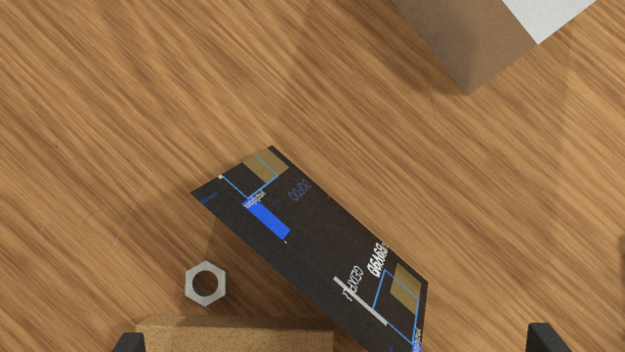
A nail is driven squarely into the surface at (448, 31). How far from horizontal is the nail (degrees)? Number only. 0
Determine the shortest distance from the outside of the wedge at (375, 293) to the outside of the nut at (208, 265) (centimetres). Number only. 2.2
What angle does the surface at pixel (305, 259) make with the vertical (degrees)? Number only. 28
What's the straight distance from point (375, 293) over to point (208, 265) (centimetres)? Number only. 8.4
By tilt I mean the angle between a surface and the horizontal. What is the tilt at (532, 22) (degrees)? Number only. 0
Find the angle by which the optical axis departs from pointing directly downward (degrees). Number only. 6
